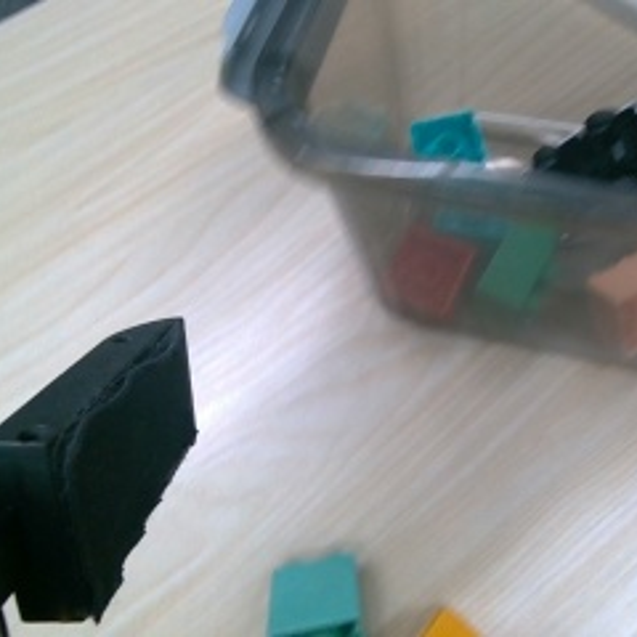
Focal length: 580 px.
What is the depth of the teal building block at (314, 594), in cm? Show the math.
Actual size ~ 3.1 cm
Edge pixels: (272, 594), (359, 594)
Size in the image = 359 - 272 = 87 px
Depth = focal length * actual size / size in the image = 580 * 3.1 / 87 = 20.7 cm
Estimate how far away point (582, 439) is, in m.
0.24
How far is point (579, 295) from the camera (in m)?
0.19
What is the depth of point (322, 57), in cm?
18.5
